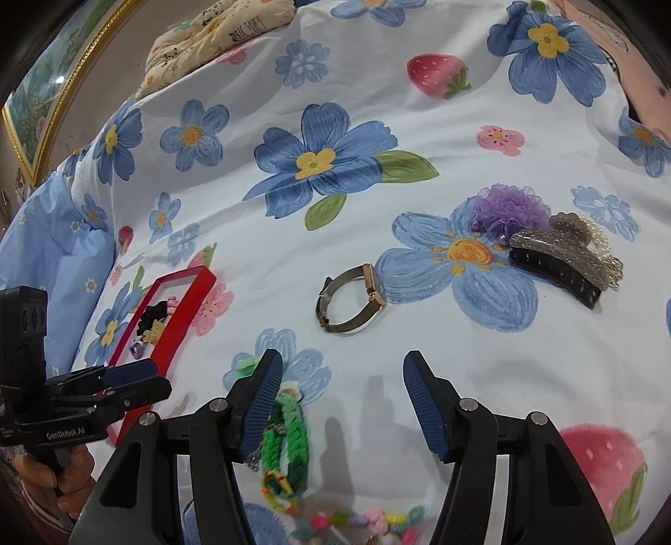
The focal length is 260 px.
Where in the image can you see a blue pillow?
[55,251]

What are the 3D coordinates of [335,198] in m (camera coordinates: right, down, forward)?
(-0.007, -0.119, 0.331)

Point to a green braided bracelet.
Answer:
(289, 436)

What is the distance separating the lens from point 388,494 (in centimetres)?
11.4

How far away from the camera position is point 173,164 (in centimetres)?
45.3

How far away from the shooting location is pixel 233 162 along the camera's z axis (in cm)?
45.7

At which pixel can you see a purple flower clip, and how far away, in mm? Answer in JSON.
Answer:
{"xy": [509, 207], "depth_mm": 184}

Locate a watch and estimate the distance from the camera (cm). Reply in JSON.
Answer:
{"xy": [350, 300], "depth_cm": 22.1}

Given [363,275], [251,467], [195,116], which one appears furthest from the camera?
[195,116]

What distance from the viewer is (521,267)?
0.177 meters

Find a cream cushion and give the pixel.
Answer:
[218,31]

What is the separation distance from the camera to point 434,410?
0.247 feet

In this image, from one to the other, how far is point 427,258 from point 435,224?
5.3cm

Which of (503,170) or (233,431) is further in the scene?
(503,170)

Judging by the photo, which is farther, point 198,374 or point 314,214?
point 314,214

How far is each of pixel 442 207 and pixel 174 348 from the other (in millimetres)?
365

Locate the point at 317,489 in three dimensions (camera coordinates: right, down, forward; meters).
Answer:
(-0.015, 0.130, 0.128)

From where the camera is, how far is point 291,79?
367 mm

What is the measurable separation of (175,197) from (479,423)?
26.87 inches

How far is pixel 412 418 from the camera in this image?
0.142 metres

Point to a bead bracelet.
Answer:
(365,521)

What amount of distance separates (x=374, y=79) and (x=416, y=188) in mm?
261

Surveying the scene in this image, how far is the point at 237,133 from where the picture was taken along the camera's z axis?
1.396ft
